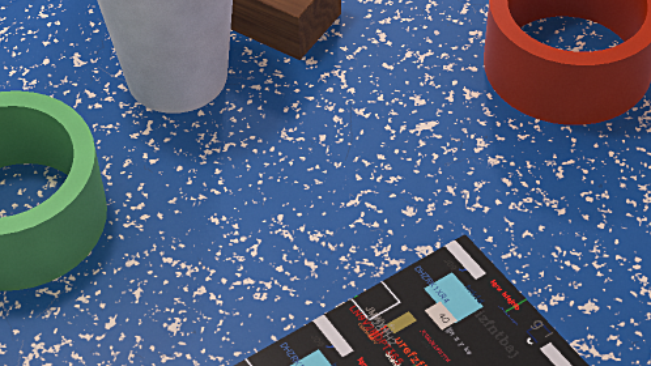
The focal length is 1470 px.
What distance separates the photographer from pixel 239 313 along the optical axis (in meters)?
0.750

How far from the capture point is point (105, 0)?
77.1 centimetres

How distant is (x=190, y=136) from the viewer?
82.6 centimetres

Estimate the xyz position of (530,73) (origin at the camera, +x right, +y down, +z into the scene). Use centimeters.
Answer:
(11.1, -5.9, 80.7)

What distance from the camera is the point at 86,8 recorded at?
89.3cm

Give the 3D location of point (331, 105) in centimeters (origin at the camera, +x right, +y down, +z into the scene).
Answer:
(0.3, -4.4, 83.9)

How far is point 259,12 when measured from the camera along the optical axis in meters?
0.851

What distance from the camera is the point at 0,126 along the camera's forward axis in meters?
0.789

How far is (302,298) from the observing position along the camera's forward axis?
75.5 centimetres

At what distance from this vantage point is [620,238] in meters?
0.777
